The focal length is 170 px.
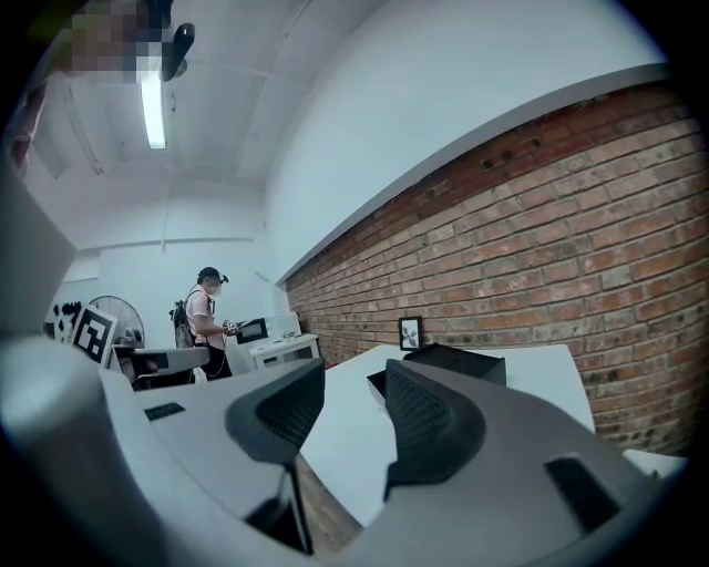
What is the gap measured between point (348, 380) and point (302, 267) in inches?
51.68

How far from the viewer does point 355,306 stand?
103.7cm

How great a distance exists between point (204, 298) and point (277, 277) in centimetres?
85.5

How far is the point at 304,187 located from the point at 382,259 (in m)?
0.90

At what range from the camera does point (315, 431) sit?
0.30 m

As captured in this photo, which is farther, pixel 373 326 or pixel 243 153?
pixel 243 153

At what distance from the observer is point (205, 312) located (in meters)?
1.17

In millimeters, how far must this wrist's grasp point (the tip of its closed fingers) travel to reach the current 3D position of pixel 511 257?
593

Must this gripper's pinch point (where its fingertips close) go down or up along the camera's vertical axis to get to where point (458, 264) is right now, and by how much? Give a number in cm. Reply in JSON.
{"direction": "up", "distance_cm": 11.4}

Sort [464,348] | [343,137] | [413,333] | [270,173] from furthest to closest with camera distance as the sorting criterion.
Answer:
[270,173] → [343,137] → [413,333] → [464,348]

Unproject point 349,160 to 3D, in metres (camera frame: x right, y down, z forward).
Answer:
(-0.039, -0.624, 0.747)

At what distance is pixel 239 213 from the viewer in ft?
6.71

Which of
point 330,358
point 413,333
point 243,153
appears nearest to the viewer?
point 413,333

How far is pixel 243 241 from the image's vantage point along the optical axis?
2026 millimetres

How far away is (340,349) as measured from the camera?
3.994ft

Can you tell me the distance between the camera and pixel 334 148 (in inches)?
33.02

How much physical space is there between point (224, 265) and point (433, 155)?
7.986 feet

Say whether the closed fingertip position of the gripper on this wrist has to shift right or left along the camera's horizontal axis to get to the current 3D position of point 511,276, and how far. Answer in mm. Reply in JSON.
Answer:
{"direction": "right", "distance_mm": 495}

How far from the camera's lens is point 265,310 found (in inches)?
79.63

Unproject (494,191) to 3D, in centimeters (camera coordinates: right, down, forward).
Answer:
(45.7, -29.9, 41.9)

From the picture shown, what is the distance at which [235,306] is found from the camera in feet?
5.98

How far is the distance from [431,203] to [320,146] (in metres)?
0.89

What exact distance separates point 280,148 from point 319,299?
1953 millimetres

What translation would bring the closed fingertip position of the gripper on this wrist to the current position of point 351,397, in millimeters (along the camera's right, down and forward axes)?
(-9, 286, 320)

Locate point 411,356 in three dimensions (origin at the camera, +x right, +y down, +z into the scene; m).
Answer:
(0.163, 0.225, 0.459)

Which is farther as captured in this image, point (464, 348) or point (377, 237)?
point (377, 237)

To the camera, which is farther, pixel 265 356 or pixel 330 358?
pixel 330 358
